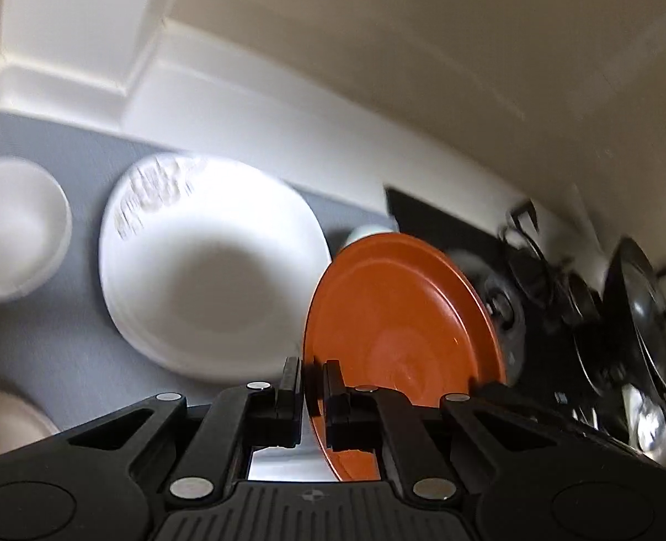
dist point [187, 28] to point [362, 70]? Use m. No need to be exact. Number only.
0.23
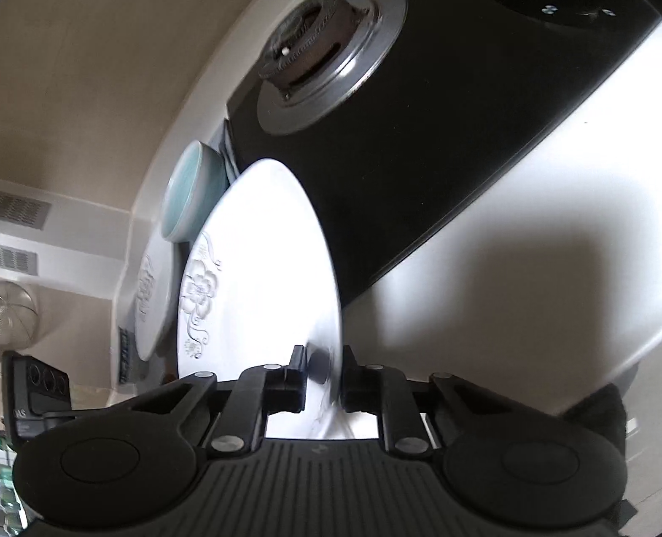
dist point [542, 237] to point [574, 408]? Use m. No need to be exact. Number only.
0.07
